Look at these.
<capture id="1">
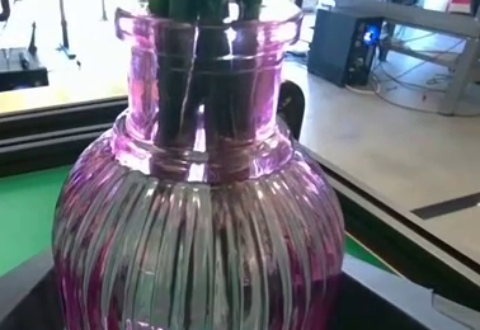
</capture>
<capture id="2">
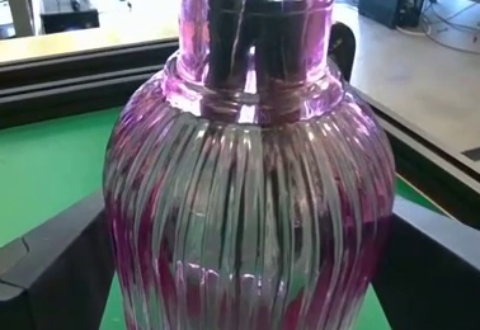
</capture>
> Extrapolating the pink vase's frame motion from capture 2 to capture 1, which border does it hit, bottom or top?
bottom
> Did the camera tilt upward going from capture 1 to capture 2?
no
